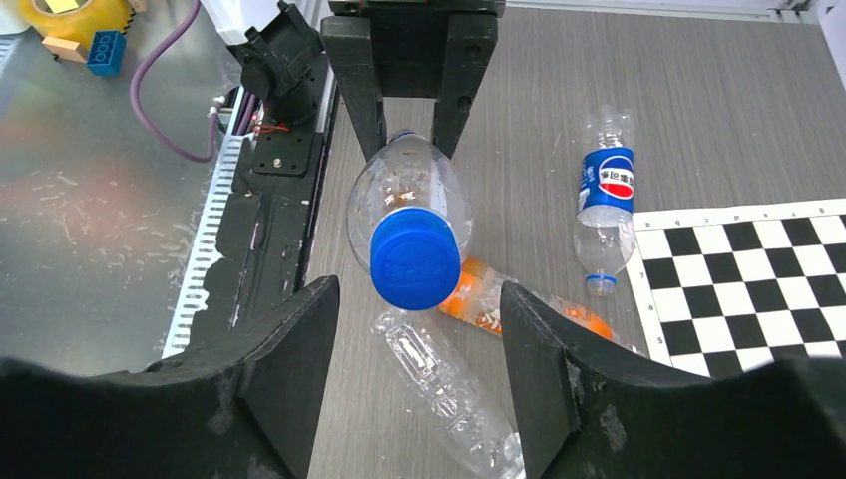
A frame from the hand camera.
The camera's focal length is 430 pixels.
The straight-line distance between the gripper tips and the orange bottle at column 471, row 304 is 28.0 cm.
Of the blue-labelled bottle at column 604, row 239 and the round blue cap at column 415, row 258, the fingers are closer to the round blue cap.
